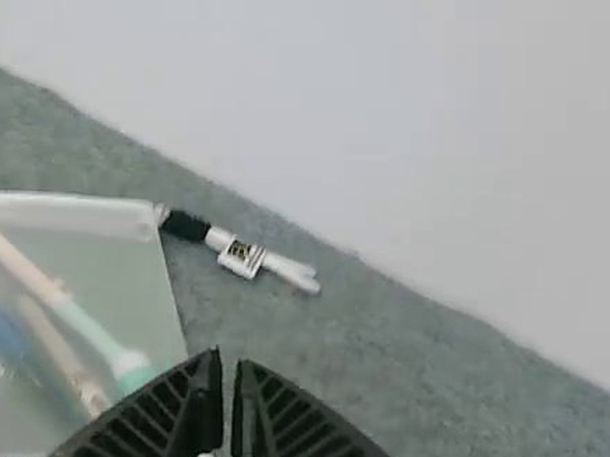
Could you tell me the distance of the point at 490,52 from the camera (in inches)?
17.69

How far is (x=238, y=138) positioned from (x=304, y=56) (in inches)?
3.64

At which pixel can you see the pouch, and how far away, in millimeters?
[31,369], 319 millimeters

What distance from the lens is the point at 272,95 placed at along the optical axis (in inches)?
20.23

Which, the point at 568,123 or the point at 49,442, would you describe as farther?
the point at 568,123

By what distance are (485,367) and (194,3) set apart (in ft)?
1.161

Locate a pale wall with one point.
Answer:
[366,36]

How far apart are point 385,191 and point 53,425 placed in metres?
0.317

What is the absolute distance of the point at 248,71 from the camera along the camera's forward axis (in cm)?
51.0

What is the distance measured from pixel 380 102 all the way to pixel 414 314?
164 mm

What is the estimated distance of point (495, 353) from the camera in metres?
0.467

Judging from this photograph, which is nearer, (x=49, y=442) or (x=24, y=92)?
(x=49, y=442)

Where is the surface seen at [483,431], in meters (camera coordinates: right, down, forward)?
(0.111, 0.126, 0.394)

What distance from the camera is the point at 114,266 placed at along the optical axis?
40.5cm

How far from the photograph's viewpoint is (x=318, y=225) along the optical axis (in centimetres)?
54.7

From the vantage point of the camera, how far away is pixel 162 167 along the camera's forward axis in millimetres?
524

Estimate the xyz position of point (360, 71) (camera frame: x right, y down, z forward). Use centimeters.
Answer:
(4.1, -11.9, 48.4)

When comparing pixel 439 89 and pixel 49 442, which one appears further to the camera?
pixel 439 89

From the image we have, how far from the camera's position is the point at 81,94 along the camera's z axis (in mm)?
580
